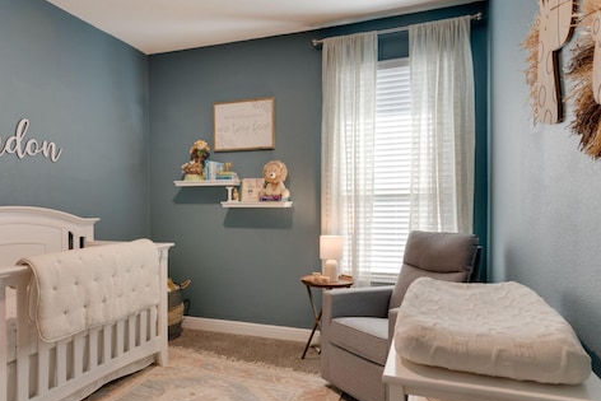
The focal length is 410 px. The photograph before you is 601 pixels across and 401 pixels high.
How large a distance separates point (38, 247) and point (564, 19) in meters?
2.89

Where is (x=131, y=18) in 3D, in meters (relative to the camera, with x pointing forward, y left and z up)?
(3.07, 1.28, 1.38)

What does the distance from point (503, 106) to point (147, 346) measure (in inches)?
104

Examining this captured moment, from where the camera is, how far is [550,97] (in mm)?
1398

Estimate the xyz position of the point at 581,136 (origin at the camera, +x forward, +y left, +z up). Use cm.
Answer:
(114, -74, 17)

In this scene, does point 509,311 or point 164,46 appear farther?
point 164,46

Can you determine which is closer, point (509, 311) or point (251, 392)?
point (509, 311)

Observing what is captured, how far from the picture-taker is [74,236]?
2823 mm

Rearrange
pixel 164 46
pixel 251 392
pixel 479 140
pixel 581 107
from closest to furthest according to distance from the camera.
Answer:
pixel 581 107, pixel 251 392, pixel 479 140, pixel 164 46

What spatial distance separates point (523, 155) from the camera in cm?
189

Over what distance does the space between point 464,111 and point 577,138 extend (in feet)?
5.94

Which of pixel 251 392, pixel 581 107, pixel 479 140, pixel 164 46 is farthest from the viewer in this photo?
pixel 164 46

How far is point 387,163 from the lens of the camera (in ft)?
10.3

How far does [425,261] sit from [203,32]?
2.49 metres

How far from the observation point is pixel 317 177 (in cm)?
334

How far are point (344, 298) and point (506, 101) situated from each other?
1425 mm

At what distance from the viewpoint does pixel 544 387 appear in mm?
856

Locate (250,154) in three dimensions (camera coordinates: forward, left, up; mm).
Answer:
(3522, 439, 391)

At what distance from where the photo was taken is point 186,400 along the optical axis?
227 centimetres

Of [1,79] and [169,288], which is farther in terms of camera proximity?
[169,288]

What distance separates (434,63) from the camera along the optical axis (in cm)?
300

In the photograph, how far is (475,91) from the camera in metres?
3.01

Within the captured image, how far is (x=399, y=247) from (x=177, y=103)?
7.67ft
